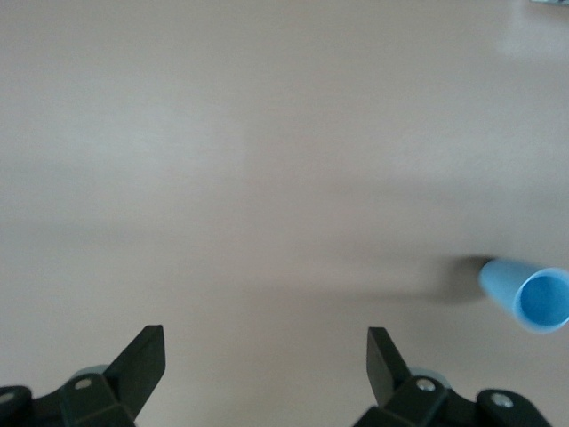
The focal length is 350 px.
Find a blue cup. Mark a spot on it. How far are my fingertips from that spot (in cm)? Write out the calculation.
Where the fingertips would meet: pixel (265, 347), depth ≈ 16.4 cm
Blue cup: pixel (530, 302), depth ≈ 47.1 cm
Ahead = object depth - fingertip depth = 47.1 - 16.4 = 30.7 cm
Right of the fingertips ≈ 34.5 cm
Down from the fingertips ≈ 5.6 cm
Total distance = sqrt(ahead^2 + right^2 + down^2) = sqrt(30.7^2 + 34.5^2 + 5.6^2) = 46.5 cm
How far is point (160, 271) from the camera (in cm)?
52.0
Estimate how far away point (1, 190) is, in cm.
50.1
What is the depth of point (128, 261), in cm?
51.8
